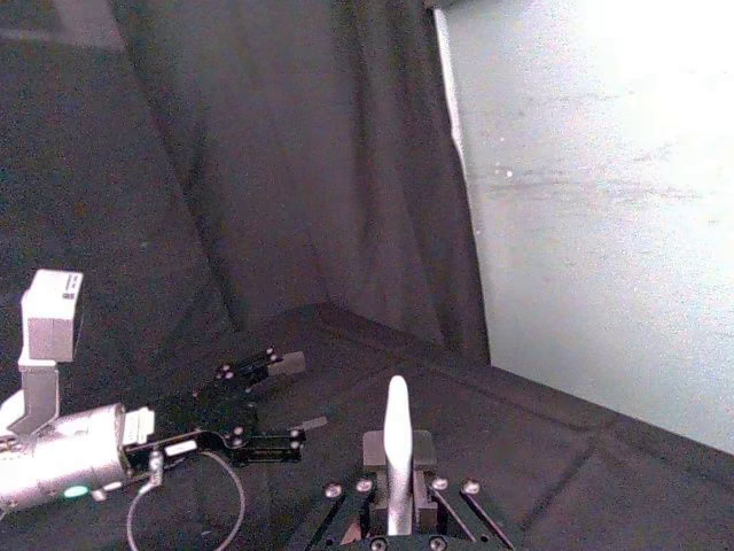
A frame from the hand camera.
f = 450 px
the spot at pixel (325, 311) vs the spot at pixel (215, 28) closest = The spot at pixel (215, 28)
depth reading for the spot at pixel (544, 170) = 0.736 m
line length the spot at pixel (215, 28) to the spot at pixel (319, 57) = 0.170 m
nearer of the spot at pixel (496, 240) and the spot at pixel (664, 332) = The spot at pixel (664, 332)
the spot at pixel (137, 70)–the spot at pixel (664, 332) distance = 0.881 m
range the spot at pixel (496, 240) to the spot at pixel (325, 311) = 0.353 m
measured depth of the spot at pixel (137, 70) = 0.668 m
